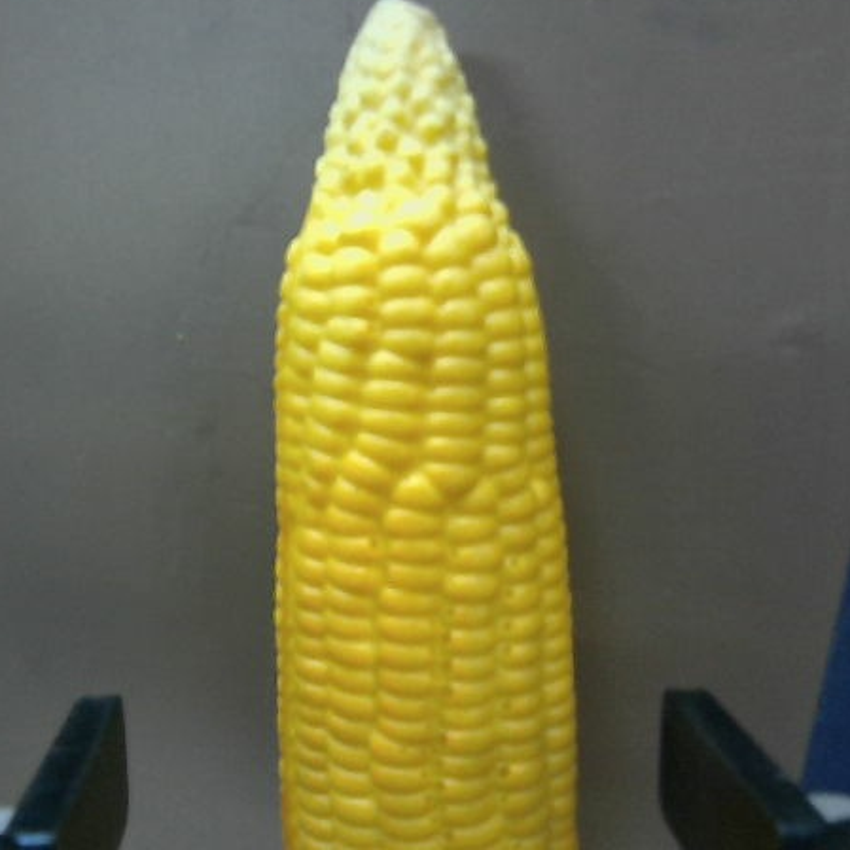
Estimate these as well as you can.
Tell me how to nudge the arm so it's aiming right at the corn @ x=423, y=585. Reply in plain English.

Translate 0.2 centimeters right and 3.6 centimeters up.

